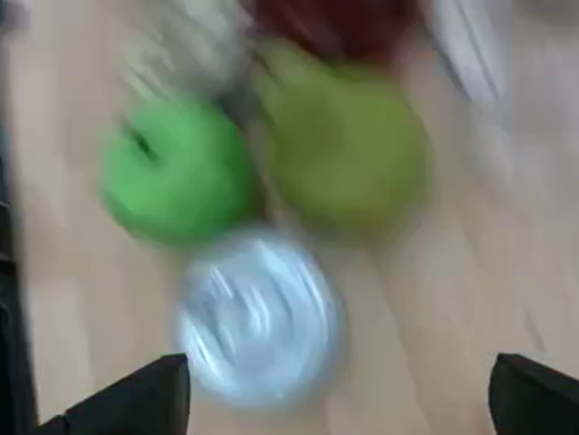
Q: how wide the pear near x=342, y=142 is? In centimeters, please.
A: It measures about 7.5 centimeters.
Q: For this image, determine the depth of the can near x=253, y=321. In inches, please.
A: 9.9 inches from the camera.
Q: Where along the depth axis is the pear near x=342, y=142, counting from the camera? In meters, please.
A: The camera is 0.217 meters from the pear near x=342, y=142.
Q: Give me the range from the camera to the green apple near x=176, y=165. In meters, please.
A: Close to 0.245 meters.
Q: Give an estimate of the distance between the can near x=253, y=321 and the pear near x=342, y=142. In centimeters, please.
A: I'd say 9.5 centimeters.
